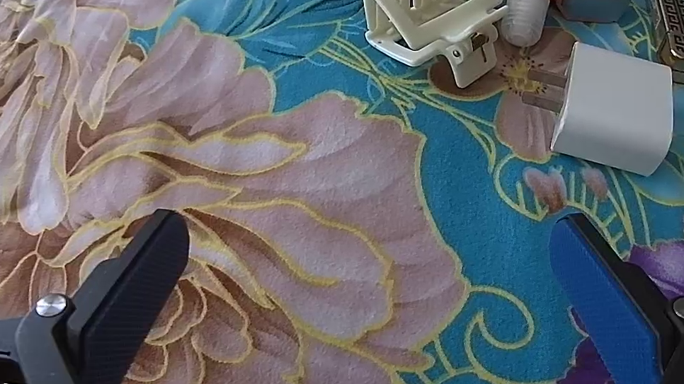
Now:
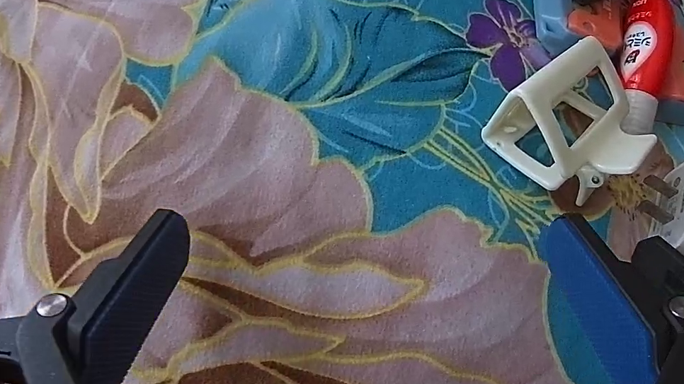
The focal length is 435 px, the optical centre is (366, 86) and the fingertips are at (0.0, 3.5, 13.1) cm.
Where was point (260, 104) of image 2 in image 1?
[210, 41]
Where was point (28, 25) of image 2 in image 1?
[69, 22]
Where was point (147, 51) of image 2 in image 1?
[142, 22]
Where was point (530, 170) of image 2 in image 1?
[399, 55]
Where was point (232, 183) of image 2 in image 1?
[183, 91]
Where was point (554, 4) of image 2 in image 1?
out of view
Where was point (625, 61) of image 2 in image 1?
out of view
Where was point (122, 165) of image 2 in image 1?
[118, 91]
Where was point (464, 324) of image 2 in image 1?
[335, 178]
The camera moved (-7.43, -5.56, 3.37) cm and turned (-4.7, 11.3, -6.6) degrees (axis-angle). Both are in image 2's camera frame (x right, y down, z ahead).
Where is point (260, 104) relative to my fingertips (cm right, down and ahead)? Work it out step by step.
In image 1: (210, 41)
Lens distortion: small
With the camera's turn undone = (210, 41) rotated by (4.7, -11.3, 6.6) degrees = (111, -27)
Parallax in x = 111 - 260 = -149 px
Pixels from centre = 111 - 366 = -255 px
Depth = (focal length · move right - pixels from centre · move ahead) / parallax = (435 · (-7.43) - (-255) · 3.37) / (-149) = (-3232.05 - (-859.35)) / (-149) = -2372.7 / (-149) = 15.9 cm
Right of the camera = (x - centre x) · depth / focal length = (260 - 366) · 15.9 / 435 = -3.9 cm
Down from the camera = (y - centre y) · depth / focal length = (104 - 86) · 15.9 / 435 = 0.7 cm
From the fingertips = (right, down, depth) - fingertips = (-3.9, 0.7, 15.9) - (0.0, 3.5, 13.1) = (-3.9, -2.8, 2.8) cm
Between the fingers? no
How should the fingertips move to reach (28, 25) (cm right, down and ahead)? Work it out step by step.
In image 1: (69, 22)
Lens distortion: too large to triangulate
Estimated depth ≈ 15.1 cm
Right of the camera ≈ -15.2 cm
Down from the camera ≈ -2.8 cm
From the fingertips = (right, down, depth) - fingertips = (-15.2, -2.8, 15.1) - (0.0, 3.5, 13.1) = (-15.2, -6.3, 2.0) cm
Between the fingers? no
